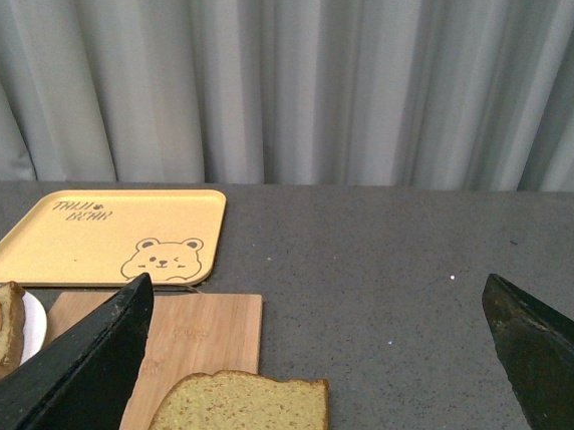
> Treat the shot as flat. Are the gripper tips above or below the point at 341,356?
above
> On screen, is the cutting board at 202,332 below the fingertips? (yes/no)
yes
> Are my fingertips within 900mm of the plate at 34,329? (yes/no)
yes
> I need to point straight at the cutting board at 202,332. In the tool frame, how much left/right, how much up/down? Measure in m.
left 0.088, then down 0.266
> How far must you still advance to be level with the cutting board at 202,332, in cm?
21.4
